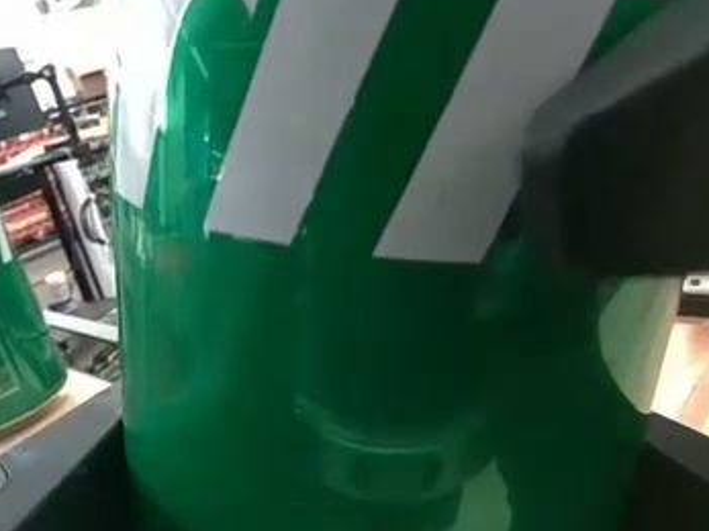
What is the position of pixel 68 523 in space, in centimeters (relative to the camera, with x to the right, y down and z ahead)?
(-3.1, 2.8, 6.7)

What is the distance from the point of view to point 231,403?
61 millimetres

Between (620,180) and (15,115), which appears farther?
(15,115)

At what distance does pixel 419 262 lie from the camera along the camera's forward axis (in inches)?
2.16

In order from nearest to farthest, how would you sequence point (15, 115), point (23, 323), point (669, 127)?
point (669, 127), point (23, 323), point (15, 115)

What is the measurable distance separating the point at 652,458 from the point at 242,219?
58mm

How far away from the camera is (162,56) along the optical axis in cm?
5.6

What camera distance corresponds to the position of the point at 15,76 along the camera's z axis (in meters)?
3.102

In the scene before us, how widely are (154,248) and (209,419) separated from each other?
0.017 m

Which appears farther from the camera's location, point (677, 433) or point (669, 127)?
point (677, 433)

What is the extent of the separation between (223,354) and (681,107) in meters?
0.041

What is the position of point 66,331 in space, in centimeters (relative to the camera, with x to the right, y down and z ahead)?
(-14.5, 3.3, 32.0)

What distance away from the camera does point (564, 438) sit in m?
0.065

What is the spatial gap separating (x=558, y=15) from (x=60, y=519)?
0.215 feet

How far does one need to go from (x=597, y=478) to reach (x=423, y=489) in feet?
0.067

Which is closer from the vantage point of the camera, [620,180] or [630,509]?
[620,180]

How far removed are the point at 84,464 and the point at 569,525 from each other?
0.053 meters

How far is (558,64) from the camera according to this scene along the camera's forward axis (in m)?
0.051

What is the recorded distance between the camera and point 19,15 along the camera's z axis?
4231 millimetres

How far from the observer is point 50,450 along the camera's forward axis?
73mm

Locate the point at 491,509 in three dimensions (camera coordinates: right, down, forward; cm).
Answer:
(1.3, 2.3, 6.4)

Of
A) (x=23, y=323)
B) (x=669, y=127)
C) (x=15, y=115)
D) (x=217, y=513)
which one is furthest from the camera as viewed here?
(x=15, y=115)

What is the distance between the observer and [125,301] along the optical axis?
0.069 m
